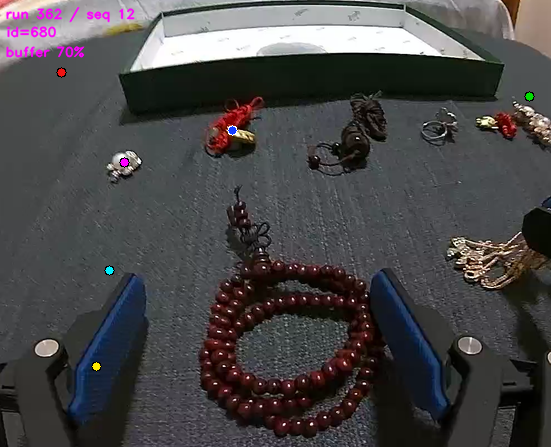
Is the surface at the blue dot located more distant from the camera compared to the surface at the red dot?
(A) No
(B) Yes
A
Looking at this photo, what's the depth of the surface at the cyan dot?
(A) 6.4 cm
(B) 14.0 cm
B
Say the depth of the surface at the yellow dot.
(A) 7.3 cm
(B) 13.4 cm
A
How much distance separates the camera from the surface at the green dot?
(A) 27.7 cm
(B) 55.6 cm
A
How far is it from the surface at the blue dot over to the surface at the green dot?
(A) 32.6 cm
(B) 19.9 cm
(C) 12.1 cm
A
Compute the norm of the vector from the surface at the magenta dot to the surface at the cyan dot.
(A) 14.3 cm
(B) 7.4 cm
B
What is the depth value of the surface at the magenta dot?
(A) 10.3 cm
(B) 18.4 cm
B
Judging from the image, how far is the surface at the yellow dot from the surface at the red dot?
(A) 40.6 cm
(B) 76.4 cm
A
